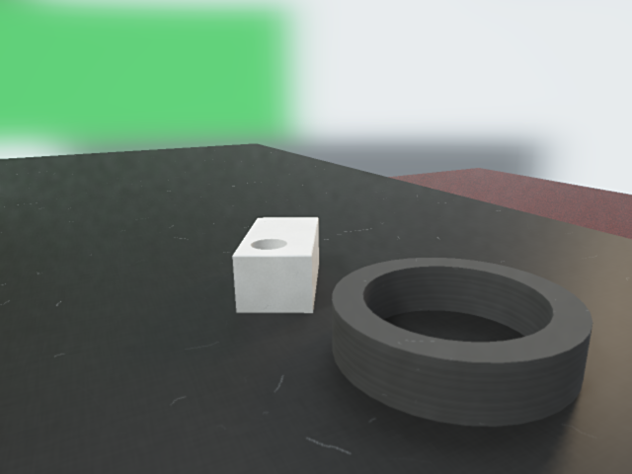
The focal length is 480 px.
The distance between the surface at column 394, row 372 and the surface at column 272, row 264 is 4 in.
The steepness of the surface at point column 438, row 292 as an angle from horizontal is 90 degrees.
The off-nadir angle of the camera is 73 degrees.
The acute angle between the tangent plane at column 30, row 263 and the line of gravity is 90 degrees.
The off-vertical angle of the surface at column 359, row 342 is 0 degrees.
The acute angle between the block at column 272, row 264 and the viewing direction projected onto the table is 3 degrees.
